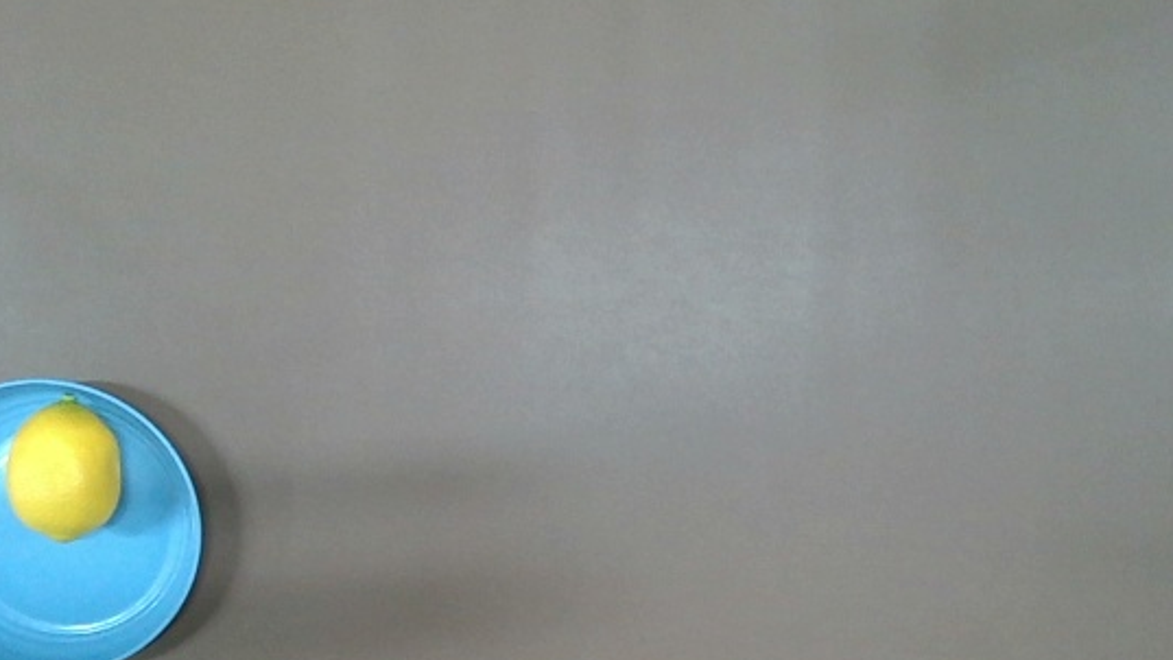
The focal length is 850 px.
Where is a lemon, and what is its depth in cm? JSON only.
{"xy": [64, 457], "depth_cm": 51.5}
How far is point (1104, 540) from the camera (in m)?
0.626
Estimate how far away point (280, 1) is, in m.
0.555
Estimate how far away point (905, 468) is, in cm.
61.1
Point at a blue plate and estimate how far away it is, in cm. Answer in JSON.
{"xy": [25, 602], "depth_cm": 57.4}
